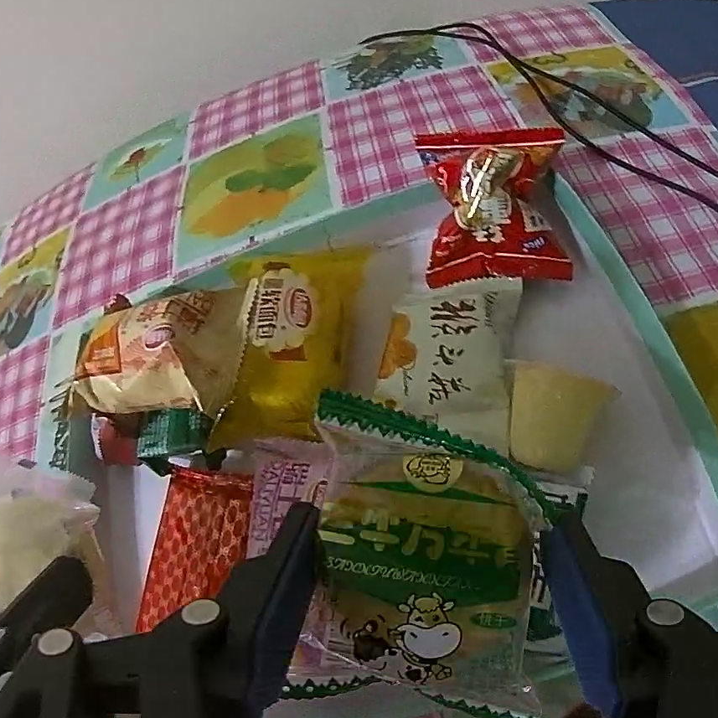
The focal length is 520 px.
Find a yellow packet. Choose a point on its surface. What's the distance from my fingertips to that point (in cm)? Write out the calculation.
Where the fingertips would meet: at (429, 519), depth ≈ 12.9 cm
Yellow packet: at (297, 299), depth ≈ 21.3 cm
Forward = object depth - fingertip depth = 21.3 - 12.9 = 8.4 cm
Right of the fingertips ≈ -5.5 cm
Down from the fingertips ≈ -7.0 cm
Total distance = √(forward² + right² + down²) = √(8.4² + (-5.5)² + (-7.0)²) = 12.2 cm
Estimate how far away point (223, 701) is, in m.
0.06
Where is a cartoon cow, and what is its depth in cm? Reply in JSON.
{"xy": [427, 636], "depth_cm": 10.2}
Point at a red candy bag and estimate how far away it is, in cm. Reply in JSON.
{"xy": [483, 174], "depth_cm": 21.9}
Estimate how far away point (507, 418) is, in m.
0.21
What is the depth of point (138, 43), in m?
0.34
